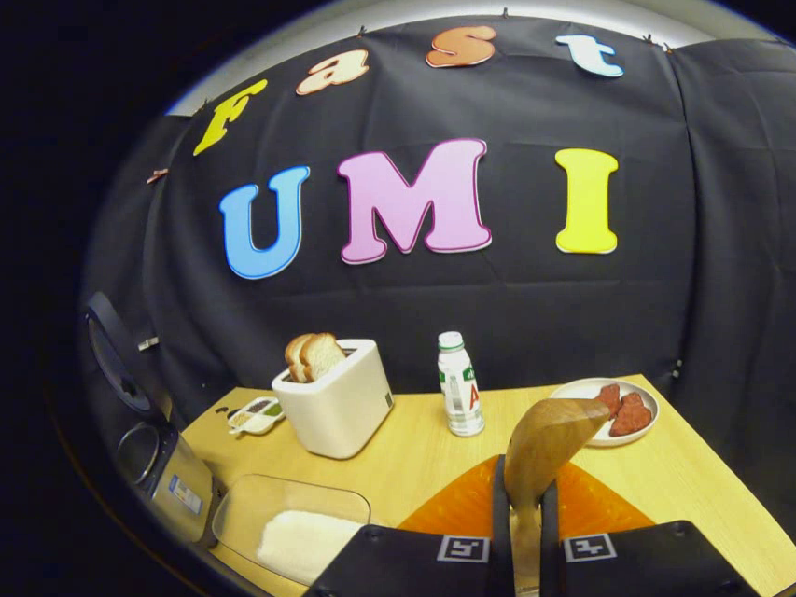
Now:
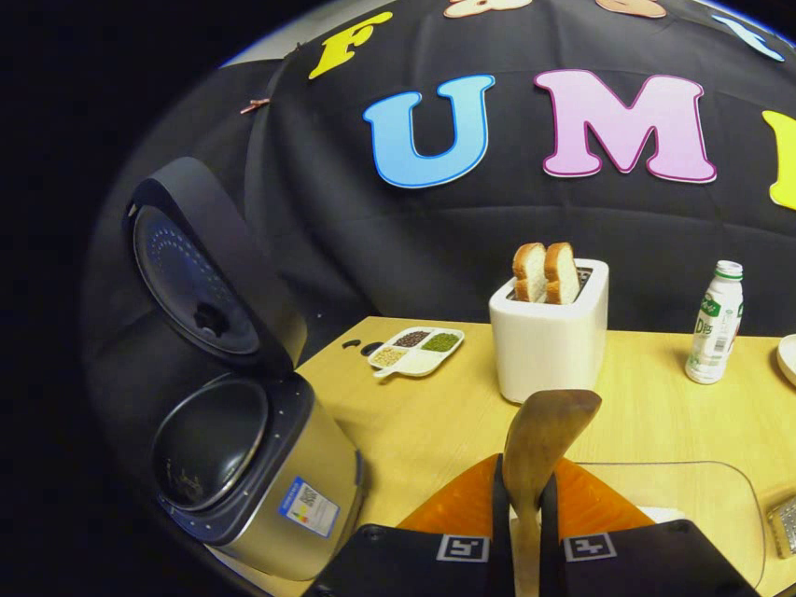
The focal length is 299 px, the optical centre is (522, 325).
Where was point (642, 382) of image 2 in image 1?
[407, 438]
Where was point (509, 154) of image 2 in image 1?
[319, 243]
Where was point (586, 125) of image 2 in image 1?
[373, 210]
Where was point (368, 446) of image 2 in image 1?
[224, 476]
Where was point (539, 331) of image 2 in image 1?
[299, 404]
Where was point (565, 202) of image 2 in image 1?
[361, 285]
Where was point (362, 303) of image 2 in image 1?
[229, 376]
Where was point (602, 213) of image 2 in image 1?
[392, 291]
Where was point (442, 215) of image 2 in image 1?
[275, 300]
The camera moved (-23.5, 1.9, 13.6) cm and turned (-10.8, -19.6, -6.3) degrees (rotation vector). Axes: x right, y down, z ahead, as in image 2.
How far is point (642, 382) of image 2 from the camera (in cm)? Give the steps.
Same point in image 1: (407, 438)
Lens distortion: too large to triangulate
Depth by eye ≈ 43.2 cm
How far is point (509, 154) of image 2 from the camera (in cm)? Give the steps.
Same point in image 1: (319, 243)
Lens distortion: too large to triangulate
Depth by eye ≈ 53.9 cm
